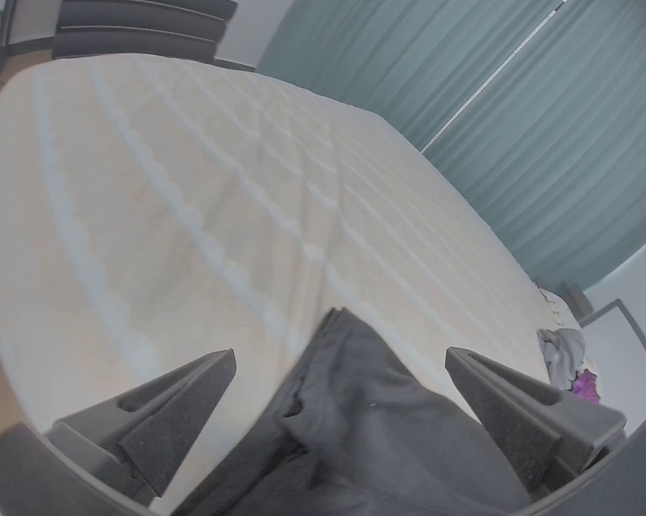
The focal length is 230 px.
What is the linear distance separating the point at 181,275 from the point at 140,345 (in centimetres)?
5.1

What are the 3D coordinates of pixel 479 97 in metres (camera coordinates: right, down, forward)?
(0.952, -0.981, 1.014)

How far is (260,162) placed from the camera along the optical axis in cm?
25.5

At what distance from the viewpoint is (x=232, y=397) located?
11.8 centimetres

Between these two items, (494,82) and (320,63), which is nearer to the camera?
(494,82)

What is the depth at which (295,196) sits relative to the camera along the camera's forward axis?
251 millimetres

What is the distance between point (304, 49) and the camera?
55.35 inches

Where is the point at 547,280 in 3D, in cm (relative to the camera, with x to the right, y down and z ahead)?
(167.7, 20.5, 126.3)

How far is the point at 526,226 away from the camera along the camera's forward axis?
119.4 cm

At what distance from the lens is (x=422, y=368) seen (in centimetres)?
21.1

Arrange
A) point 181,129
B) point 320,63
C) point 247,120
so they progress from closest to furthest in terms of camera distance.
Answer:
point 181,129, point 247,120, point 320,63

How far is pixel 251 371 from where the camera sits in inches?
5.21

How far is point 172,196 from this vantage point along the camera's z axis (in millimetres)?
163

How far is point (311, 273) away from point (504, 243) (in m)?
1.69

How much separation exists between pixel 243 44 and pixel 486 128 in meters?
2.02

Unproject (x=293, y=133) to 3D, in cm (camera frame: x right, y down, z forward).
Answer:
(-5.2, -20.8, 35.3)

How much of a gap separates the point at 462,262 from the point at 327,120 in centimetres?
46.0

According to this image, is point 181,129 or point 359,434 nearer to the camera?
point 359,434

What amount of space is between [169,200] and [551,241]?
1963mm

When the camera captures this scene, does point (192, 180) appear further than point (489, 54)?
No

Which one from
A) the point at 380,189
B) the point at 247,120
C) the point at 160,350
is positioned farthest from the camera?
the point at 380,189

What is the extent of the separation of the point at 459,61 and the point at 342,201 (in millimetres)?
1537

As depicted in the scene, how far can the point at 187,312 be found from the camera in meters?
0.13
